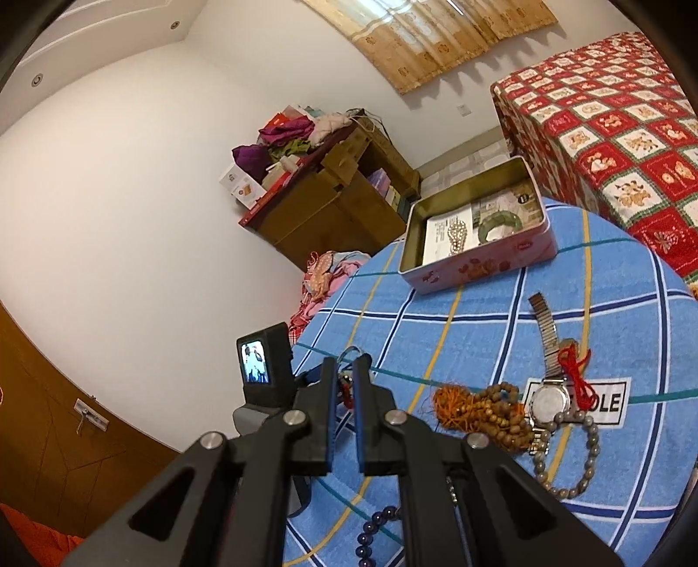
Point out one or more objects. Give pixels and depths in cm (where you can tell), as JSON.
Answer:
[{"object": "green bangle", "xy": [500, 227]}, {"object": "red quilt", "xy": [610, 130]}, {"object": "wooden bead string", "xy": [493, 415]}, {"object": "grey bead bracelet", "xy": [590, 450]}, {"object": "wristwatch", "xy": [547, 399], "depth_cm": 14.9}]

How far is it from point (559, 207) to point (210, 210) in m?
1.50

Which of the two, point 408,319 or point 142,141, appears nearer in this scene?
point 408,319

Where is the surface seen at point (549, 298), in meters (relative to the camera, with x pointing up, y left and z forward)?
(0.000, -0.197, 0.196)

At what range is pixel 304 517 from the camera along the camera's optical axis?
0.742 feet

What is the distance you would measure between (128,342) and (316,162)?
116.3 centimetres

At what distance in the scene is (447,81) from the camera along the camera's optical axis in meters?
1.34

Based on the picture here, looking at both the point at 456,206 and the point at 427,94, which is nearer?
the point at 456,206

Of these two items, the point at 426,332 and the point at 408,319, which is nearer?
the point at 426,332

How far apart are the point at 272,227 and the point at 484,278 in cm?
131.3

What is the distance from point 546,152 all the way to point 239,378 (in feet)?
4.88

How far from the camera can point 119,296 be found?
0.88 metres

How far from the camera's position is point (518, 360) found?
194mm

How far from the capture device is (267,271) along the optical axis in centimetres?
147.3

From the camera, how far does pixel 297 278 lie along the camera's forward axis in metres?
1.61

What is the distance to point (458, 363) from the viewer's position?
244 millimetres

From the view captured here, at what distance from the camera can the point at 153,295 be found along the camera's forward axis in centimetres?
100.5

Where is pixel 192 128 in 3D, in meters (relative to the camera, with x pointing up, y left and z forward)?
(1.098, 0.964, 1.280)
